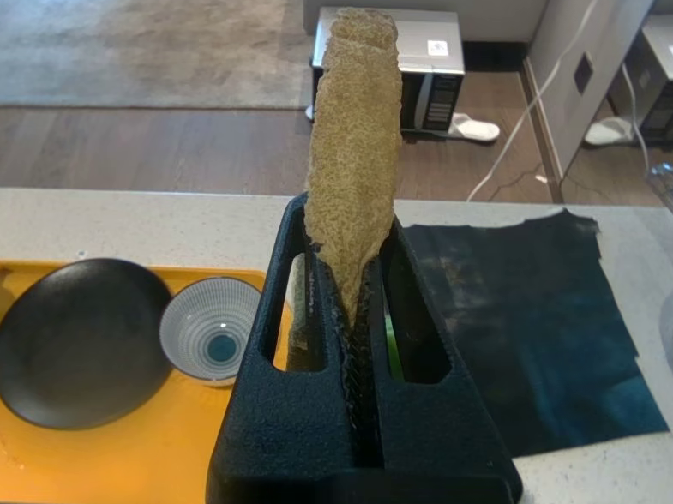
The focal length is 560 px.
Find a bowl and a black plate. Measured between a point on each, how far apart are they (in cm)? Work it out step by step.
Bowl: pixel (207, 322), depth: about 59.4 cm
Black plate: pixel (81, 367), depth: about 58.1 cm
Offset in the image plane: about 13.9 cm
Depth offset = 59.4 - 58.1 = 1.3 cm
Straight-line distance = sqrt(offset in the image plane^2 + depth offset^2) = sqrt(13.9^2 + 1.3^2) = 14.0 cm
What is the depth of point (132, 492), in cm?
51.5
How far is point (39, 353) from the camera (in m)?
0.592
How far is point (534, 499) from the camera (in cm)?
50.3
